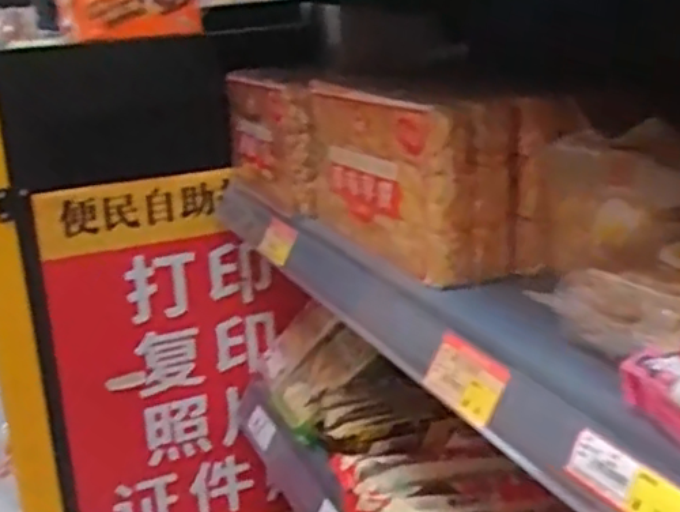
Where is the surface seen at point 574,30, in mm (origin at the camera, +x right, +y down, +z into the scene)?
(149, -143, 514)

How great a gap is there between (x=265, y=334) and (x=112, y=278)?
220mm

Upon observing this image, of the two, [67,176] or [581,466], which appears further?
[67,176]

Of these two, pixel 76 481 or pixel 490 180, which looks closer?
pixel 490 180

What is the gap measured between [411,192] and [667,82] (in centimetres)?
18.6

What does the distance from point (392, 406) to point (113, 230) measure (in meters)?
0.409

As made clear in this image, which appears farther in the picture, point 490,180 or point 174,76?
point 174,76

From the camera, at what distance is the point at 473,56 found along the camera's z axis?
1.043m

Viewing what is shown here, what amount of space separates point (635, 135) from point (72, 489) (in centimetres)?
84.5

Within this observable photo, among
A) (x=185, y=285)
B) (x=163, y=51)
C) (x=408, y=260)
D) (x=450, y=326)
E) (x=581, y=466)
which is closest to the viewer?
(x=581, y=466)

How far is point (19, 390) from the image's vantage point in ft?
3.329

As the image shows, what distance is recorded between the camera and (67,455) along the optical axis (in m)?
1.038

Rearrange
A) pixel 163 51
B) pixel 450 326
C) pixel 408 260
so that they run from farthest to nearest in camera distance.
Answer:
pixel 163 51, pixel 408 260, pixel 450 326

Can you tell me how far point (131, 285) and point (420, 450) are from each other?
431mm

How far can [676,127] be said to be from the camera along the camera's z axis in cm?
51.6

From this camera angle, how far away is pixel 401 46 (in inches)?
38.17

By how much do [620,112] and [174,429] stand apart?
2.487 ft

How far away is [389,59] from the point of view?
966 mm

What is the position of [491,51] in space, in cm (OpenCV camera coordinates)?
(19.7, -26.6, 104.6)

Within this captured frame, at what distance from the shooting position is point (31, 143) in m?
0.926

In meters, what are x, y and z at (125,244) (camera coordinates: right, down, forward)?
(-0.271, -0.014, 1.007)

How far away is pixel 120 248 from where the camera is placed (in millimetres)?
1013

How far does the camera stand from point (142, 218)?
1001 millimetres
